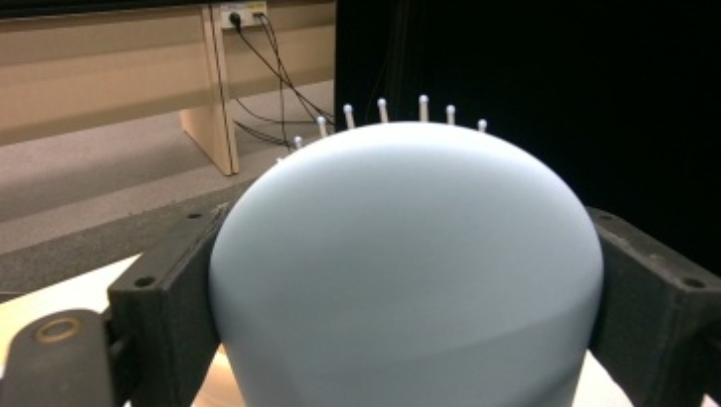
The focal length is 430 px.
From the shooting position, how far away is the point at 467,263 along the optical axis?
7.3 cm

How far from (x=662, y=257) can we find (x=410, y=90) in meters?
1.42

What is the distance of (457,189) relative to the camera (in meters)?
0.07

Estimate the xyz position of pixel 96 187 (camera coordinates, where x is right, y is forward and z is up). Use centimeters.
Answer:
(-110.9, 179.3, 6.7)

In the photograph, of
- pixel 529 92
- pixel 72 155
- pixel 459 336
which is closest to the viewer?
pixel 459 336

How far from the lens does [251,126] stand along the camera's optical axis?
7.477 feet

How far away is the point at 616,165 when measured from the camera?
1.01 metres

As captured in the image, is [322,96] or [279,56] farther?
[322,96]

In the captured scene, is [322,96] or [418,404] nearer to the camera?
[418,404]

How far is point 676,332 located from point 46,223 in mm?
1938

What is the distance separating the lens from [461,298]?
0.07 m

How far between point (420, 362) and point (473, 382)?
0.01 m

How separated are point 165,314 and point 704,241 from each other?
3.725ft

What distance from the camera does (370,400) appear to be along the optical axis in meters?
0.08

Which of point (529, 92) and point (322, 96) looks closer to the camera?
point (529, 92)

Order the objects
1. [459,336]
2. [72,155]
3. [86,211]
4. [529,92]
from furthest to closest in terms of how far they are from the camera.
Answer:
[72,155] > [86,211] > [529,92] > [459,336]

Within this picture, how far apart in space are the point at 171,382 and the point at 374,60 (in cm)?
148.7

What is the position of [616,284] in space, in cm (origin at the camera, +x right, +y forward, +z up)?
(4.8, 8.1, -1.5)

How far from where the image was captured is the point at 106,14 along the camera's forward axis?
1326 millimetres

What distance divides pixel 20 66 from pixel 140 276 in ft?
5.25

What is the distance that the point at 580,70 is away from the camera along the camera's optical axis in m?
1.01

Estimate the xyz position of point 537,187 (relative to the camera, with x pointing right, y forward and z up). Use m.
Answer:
(0.032, 0.078, 0.003)

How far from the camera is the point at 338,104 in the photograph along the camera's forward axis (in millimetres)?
1548
